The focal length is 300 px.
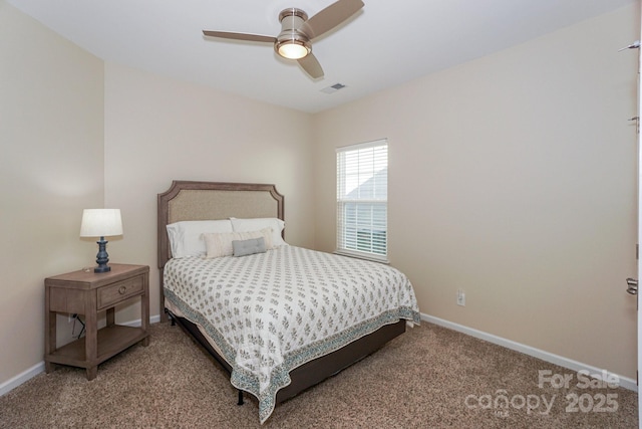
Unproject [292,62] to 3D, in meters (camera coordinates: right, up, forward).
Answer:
(-0.28, 1.47, 2.91)

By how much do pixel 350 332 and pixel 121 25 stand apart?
9.40 feet

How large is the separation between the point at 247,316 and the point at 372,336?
1085 mm

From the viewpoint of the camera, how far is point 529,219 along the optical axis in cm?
251

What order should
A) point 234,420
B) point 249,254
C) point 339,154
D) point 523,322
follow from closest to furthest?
point 234,420, point 523,322, point 249,254, point 339,154

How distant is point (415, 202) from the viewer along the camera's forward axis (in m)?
3.32

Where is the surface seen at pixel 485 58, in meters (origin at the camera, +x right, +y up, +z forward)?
(1.49, 1.41, 2.72)

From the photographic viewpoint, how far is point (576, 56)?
88.3 inches

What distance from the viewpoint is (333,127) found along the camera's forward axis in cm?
428

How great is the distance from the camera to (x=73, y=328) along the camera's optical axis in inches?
102

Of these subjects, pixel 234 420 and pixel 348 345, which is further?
pixel 348 345

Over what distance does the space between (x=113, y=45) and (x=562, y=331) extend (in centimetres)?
436

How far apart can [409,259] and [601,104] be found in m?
2.06

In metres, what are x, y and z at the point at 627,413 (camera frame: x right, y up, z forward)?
(1.87, -1.21, 1.84)

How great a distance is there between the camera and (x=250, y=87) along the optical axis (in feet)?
11.6

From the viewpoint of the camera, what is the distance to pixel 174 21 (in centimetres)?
223

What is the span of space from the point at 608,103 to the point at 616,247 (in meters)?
1.01

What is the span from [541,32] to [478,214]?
1510 mm

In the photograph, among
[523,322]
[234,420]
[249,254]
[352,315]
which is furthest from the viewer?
[249,254]

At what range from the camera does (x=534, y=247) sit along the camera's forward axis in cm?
249

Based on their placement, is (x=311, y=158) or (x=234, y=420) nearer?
(x=234, y=420)

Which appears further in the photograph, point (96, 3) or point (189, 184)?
point (189, 184)

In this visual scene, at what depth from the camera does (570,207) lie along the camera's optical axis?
2.30 metres
